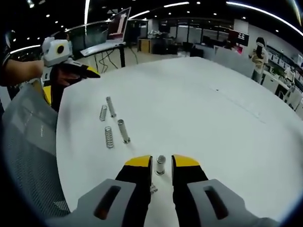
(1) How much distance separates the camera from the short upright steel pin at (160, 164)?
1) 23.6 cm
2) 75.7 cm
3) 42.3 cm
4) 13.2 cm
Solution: 4) 13.2 cm
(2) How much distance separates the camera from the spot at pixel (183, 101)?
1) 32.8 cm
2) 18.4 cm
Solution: 1) 32.8 cm
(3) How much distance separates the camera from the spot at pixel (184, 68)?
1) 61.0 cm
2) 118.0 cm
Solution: 1) 61.0 cm
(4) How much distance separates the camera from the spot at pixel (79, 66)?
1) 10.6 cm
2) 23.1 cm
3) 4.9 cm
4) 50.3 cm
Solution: 2) 23.1 cm
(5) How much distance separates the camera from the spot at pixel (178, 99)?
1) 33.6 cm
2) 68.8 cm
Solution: 1) 33.6 cm
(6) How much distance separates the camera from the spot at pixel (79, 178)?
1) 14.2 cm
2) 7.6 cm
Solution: 1) 14.2 cm
